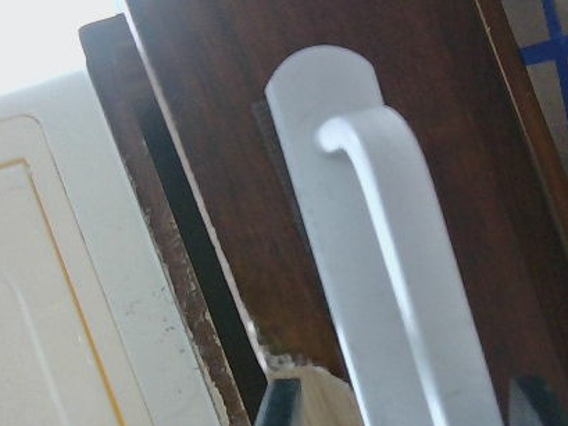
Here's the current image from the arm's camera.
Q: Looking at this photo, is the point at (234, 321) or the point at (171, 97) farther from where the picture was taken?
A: the point at (234, 321)
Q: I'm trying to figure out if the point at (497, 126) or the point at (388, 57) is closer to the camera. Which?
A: the point at (388, 57)
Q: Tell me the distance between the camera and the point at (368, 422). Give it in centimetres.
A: 15.7 cm
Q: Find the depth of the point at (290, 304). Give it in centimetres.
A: 16.5 cm
